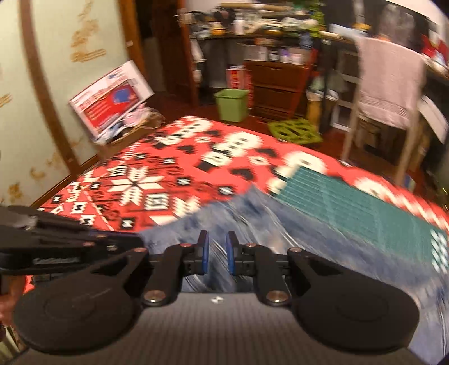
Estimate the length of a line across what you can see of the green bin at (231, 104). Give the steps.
True size: about 24.4 cm
Edges: (216, 105), (247, 105)
Size in the image = 247 - 216 = 31 px
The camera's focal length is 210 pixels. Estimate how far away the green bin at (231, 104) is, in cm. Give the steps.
Depth = focal length * true size / size in the image = 210 * 24.4 / 31 = 165.3 cm
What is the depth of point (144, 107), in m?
1.346
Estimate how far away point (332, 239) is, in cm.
19.8
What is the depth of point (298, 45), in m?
1.141
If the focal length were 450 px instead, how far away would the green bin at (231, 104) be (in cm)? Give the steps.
Depth = focal length * true size / size in the image = 450 * 24.4 / 31 = 354.2 cm
